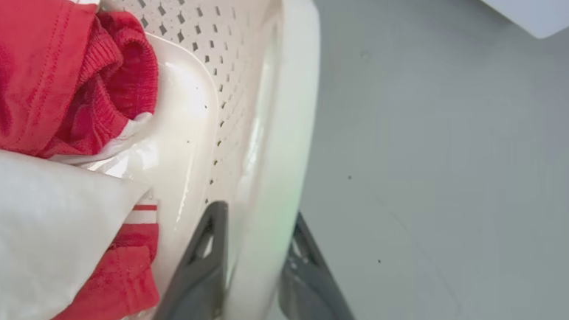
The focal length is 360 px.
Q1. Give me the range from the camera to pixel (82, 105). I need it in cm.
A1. 21.7

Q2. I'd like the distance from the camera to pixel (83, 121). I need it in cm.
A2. 21.8

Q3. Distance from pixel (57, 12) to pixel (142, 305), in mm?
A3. 175

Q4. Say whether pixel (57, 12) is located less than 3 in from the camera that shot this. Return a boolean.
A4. false

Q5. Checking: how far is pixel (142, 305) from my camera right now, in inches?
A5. 8.0

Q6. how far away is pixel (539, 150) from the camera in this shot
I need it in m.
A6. 0.303

